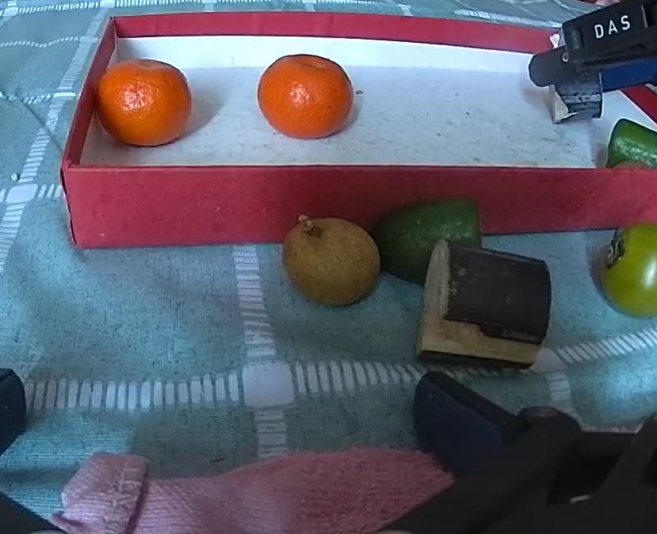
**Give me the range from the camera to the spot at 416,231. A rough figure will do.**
Looks like 19 centimetres.

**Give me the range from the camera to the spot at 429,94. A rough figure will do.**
Looks like 34 centimetres.

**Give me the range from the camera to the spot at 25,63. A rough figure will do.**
Looks like 34 centimetres.

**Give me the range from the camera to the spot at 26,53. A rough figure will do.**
Looks like 35 centimetres.

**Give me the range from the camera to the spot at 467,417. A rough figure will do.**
Looks like 12 centimetres.

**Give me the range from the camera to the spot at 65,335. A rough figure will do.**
Looks like 17 centimetres.

